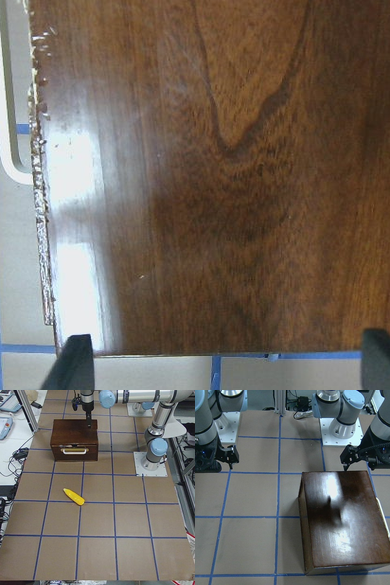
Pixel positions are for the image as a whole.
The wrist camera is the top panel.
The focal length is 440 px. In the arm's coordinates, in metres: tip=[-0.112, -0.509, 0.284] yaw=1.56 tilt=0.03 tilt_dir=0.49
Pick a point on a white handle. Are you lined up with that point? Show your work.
White handle: at (3, 105)
Spot straight below the gripper: (211, 267)
Gap right in the image ≈ -0.127 m
Gap up in the image ≈ 0.092 m
Image right, in the arm's axes = (cos(yaw), sin(yaw)) = (cos(1.56), sin(1.56)) = (0.011, 1.000)
Image up, in the arm's axes = (-sin(yaw), cos(yaw)) = (-1.000, 0.011)
Move = gap right × image right + gap up × image up = -0.127 × (0.011, 1.000) + 0.092 × (-1.000, 0.011) = (-0.093, -0.126) m
New position = tip + move = (-0.112, -0.509) + (-0.093, -0.126) = (-0.205, -0.635) m
Distance to move = √((-0.093)² + (-0.126)²) = 0.157 m
Lined up (within 0.02 m)? 0.157 ≥ 0.02, so no
